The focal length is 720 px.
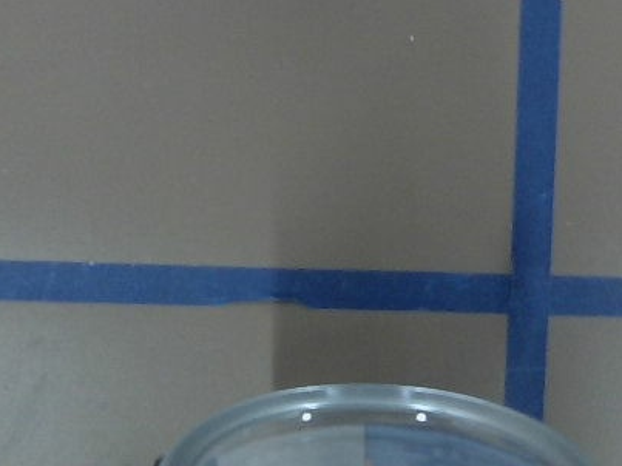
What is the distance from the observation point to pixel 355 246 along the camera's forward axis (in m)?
0.17

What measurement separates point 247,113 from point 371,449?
0.270 feet

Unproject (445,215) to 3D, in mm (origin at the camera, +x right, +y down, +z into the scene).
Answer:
(33, -4, 174)

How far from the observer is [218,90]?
6.73 inches

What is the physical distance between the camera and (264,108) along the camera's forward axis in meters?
0.17

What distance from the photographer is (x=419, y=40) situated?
170mm

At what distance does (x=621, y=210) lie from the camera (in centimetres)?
17.5

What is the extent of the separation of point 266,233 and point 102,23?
2.49 inches

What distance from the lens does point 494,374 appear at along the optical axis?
17.9 centimetres

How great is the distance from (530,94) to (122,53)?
9.8 cm

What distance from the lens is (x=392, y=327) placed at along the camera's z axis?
6.97 inches

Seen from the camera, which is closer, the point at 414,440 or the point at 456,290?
the point at 414,440

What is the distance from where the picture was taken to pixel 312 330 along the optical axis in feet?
0.58

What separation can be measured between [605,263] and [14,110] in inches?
5.82

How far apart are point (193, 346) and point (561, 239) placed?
94 millimetres

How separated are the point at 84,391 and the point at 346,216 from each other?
0.255 feet

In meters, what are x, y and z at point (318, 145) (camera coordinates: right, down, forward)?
(0.002, -0.021, 0.172)

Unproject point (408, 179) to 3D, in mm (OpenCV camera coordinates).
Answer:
(24, -13, 173)

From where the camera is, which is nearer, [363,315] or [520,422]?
[520,422]

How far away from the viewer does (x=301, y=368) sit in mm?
178
